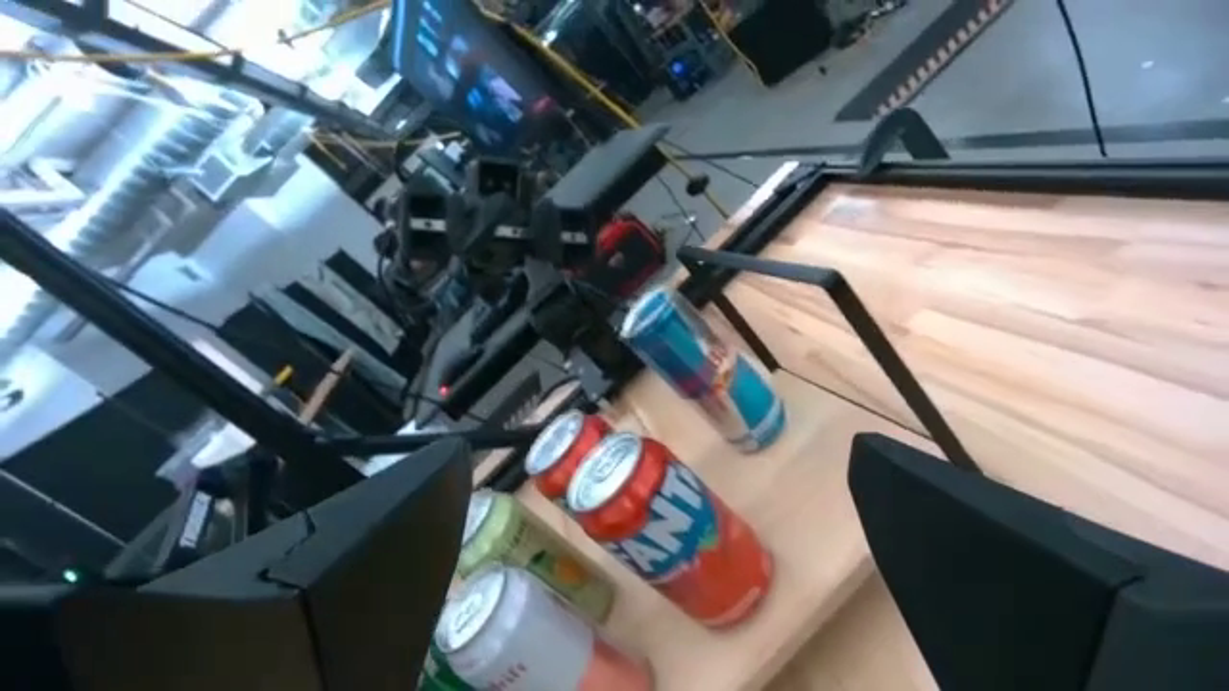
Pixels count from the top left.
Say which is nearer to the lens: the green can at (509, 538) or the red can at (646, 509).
the red can

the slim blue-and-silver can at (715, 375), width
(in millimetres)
about 47 mm

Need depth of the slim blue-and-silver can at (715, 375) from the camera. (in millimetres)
about 434 mm

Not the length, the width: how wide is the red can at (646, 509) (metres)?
about 0.059 m

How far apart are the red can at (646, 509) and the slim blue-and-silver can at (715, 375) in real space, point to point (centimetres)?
about 14.1 cm

